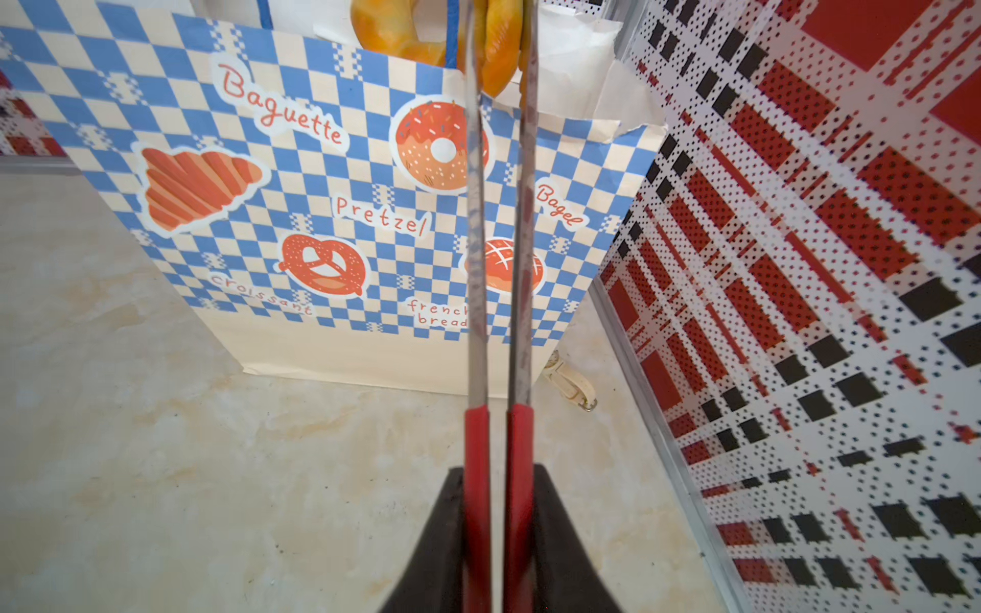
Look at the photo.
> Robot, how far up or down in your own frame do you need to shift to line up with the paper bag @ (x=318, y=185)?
up 5.8 cm
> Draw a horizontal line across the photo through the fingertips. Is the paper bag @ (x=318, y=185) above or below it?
above
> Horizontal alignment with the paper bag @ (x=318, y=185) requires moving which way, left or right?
left
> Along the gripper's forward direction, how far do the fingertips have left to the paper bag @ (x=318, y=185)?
11.6 cm
